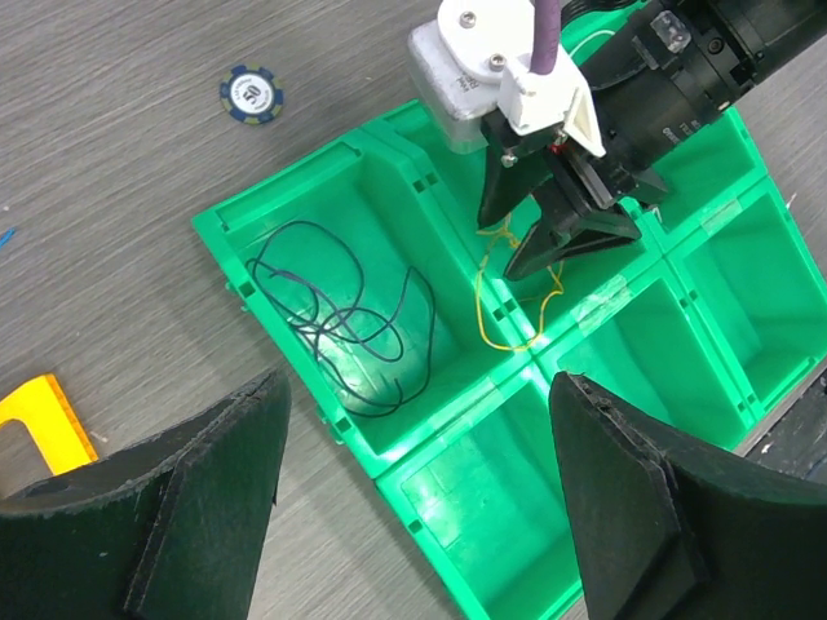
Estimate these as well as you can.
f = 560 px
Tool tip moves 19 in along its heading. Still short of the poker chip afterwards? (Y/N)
N

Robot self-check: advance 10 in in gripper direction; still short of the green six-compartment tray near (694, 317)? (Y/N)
N

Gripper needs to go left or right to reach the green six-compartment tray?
That's right.

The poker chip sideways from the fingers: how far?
I'd say 4.8 in left.

